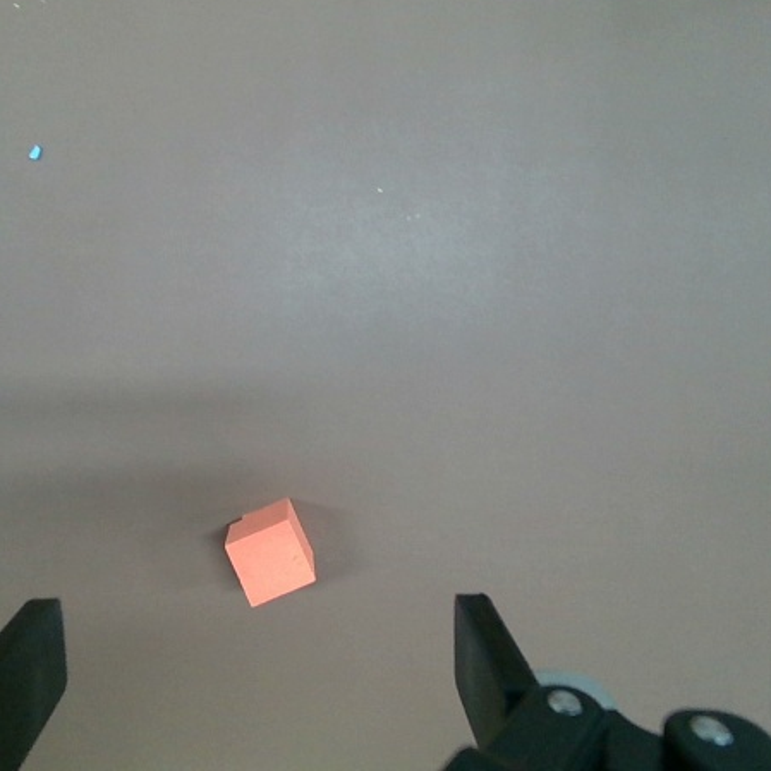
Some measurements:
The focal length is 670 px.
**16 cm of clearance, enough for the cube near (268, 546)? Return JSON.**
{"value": true}

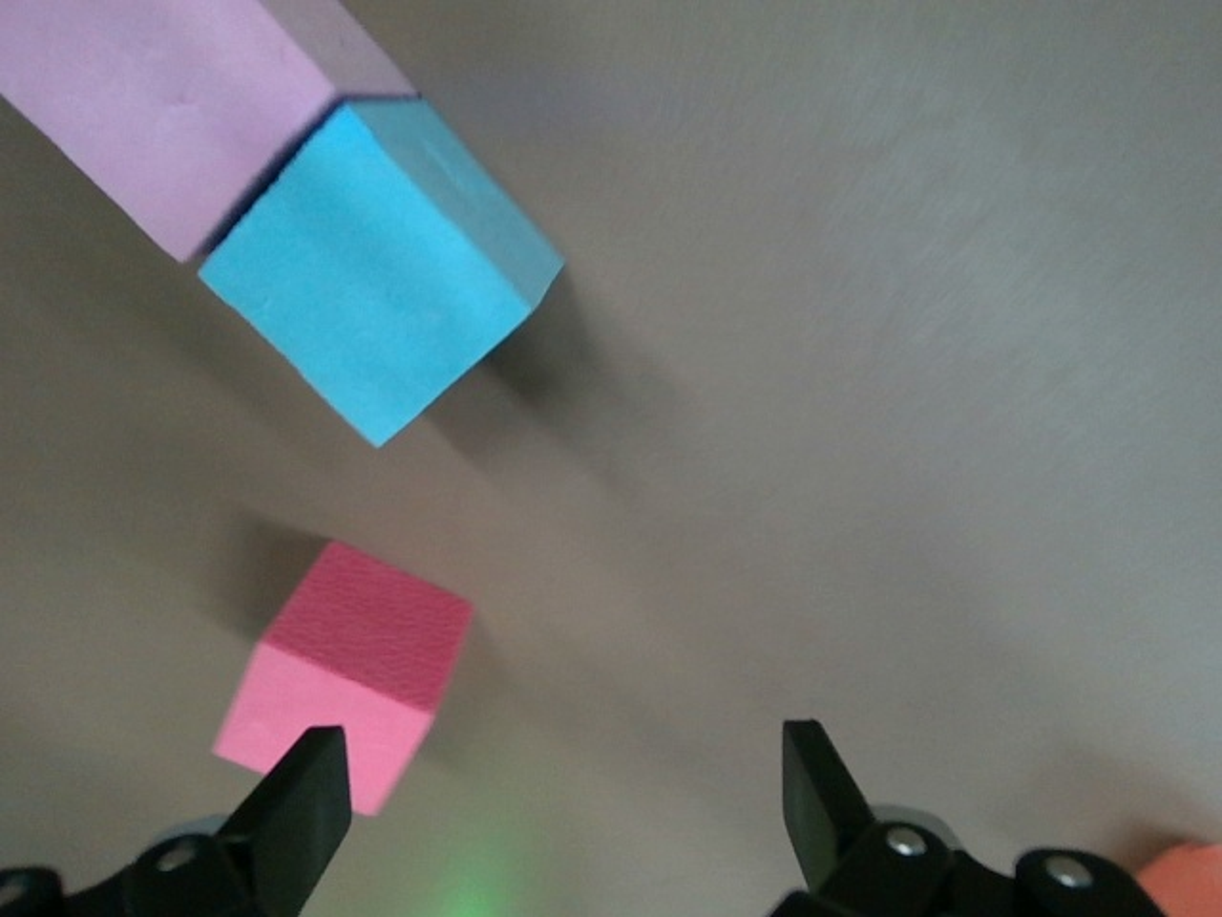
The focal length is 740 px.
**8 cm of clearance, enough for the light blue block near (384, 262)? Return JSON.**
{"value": true}

